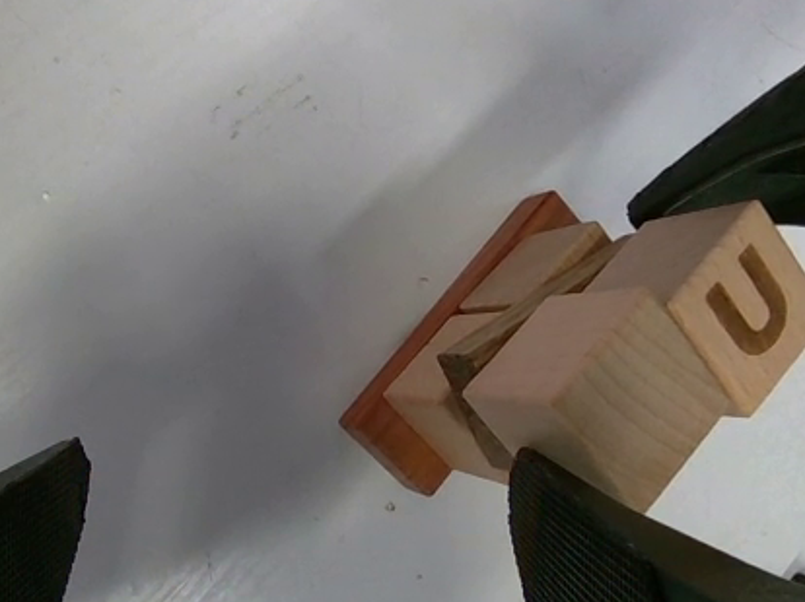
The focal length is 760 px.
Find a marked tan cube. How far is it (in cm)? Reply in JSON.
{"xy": [601, 387], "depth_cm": 13.0}
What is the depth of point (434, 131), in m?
0.217
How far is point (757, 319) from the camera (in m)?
0.140
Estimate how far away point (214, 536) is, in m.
0.197
